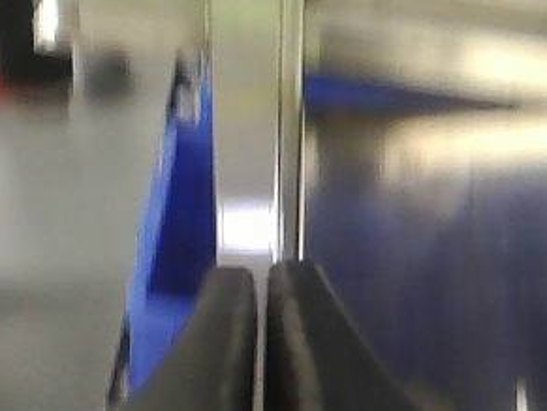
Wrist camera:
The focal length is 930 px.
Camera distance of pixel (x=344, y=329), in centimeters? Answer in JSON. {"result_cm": 10.3}
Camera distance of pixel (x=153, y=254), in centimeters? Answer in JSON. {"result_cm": 92.0}
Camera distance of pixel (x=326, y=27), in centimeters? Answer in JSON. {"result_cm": 62.3}
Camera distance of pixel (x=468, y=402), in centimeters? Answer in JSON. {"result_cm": 43.8}
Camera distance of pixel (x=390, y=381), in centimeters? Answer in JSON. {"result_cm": 9.2}
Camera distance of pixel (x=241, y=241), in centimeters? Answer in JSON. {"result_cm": 71.7}
